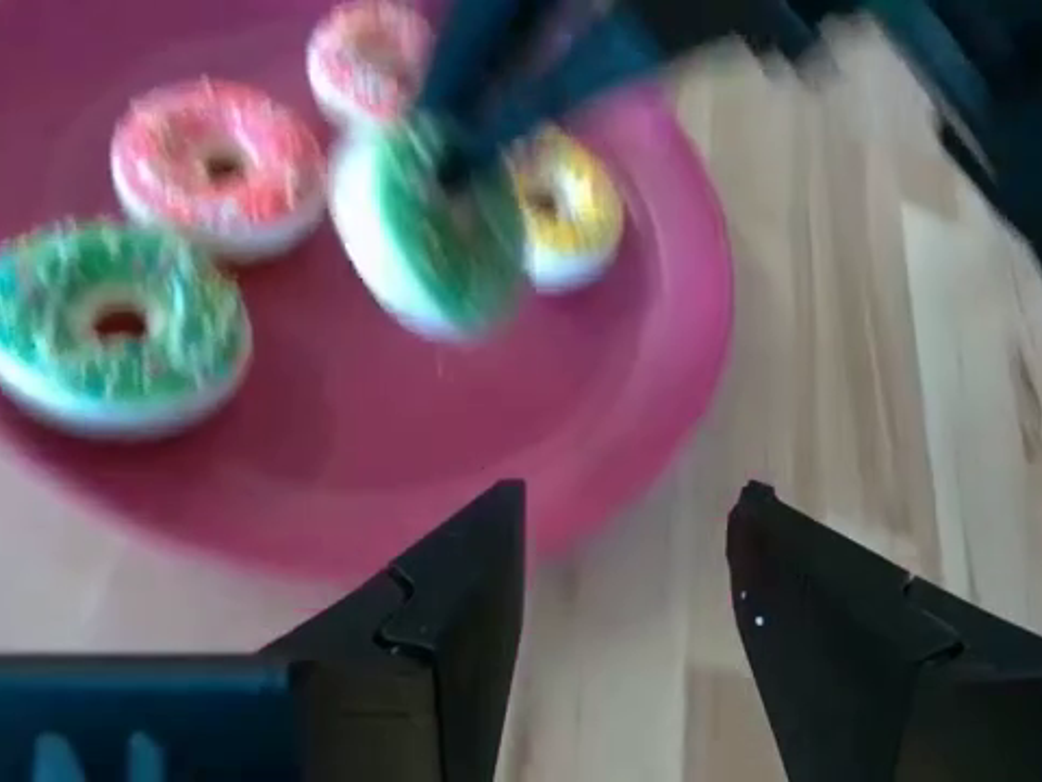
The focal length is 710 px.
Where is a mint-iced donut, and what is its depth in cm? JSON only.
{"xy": [109, 316], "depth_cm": 15.1}
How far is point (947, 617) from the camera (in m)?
0.066
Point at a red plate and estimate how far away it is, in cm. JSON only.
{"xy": [380, 422], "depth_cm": 17.6}
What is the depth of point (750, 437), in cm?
21.7
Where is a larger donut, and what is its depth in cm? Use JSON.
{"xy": [215, 153], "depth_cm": 17.7}
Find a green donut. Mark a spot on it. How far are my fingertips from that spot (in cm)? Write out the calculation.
Where the fingertips would meet: pixel (642, 521), depth: about 11.0 cm
Green donut: pixel (456, 235), depth: about 13.3 cm
Ahead = object depth - fingertip depth = 13.3 - 11.0 = 2.3 cm
Right of the fingertips: about -3.3 cm
Down from the fingertips: about -5.0 cm
Straight-line distance = sqrt(ahead^2 + right^2 + down^2) = sqrt(2.3^2 + (-3.3)^2 + (-5.0)^2) = 6.4 cm
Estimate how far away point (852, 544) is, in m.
0.084
